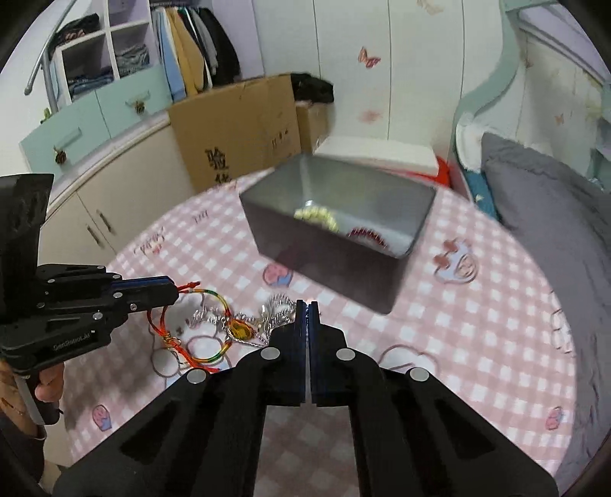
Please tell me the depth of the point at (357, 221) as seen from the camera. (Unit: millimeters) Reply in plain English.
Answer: The distance from the camera to the point at (357, 221) is 247 millimeters.
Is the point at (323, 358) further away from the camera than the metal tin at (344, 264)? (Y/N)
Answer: N
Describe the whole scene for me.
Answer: A gripper reaches over a table with a pink and white checked cloth, where colorful cords and silvery bracelets lie near an open grey metal container with a few beaded items inside. A second black gripper, held by a hand, comes in from the left. Behind the table are cardboard boxes, cabinets, hanging clothes and a bed with grey bedding.
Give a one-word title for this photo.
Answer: Jewelry
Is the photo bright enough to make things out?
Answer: Yes, the room is well lit and the main objects are easy to see.
